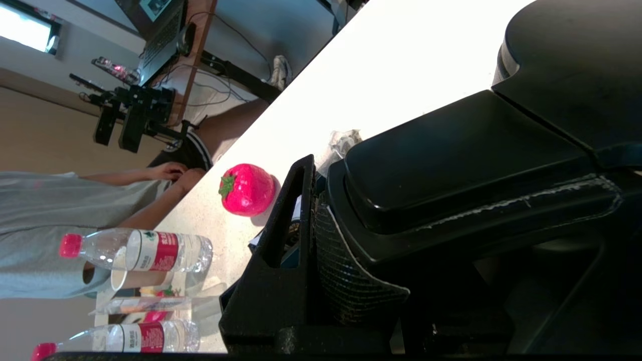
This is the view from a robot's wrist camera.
(1) how much further is the point at (59, 164) than the point at (347, 225) from the cam
Tell me briefly.
Solution: 213.6 centimetres.
(2) Hey, which is nearer the camera, the red strawberry at pixel (247, 189) or the point at (389, 114)? Answer in a sentence.
Solution: The closer one is the point at (389, 114).
(3) Depth estimate for the point at (213, 291), please. Answer in a sentence.
Solution: The camera is 53.9 centimetres from the point at (213, 291).
(4) In this picture, how far from the camera is the point at (295, 152)? Tell me briefly.
Solution: Depth: 47.6 centimetres.
(5) Which is nearer to us in this shot, the point at (162, 84) or the point at (224, 61)? Answer in a sentence.
Solution: The point at (162, 84) is closest.
